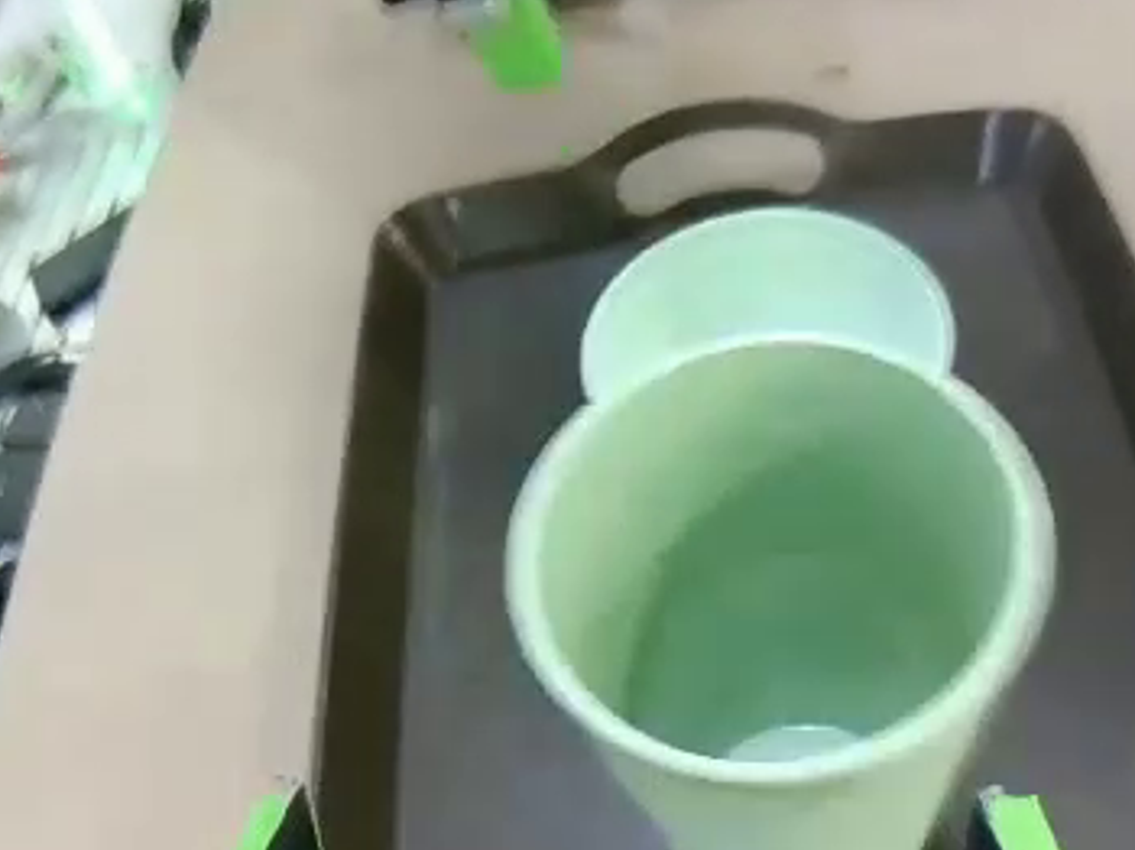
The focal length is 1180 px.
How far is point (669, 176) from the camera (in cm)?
47.2
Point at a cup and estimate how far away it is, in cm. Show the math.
Pixel: (760, 270)
Opposite edges: (592, 312), (938, 283)
Size in pixels = sqrt((938 - 592)**2 + (312 - 283)**2) = 347 px
Physical size ~ 11.0 cm
Depth = focal length * physical size / size in pixels = 1180 * 11.0 / 347 = 37.4 cm
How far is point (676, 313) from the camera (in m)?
0.382
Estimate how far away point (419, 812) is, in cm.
34.2
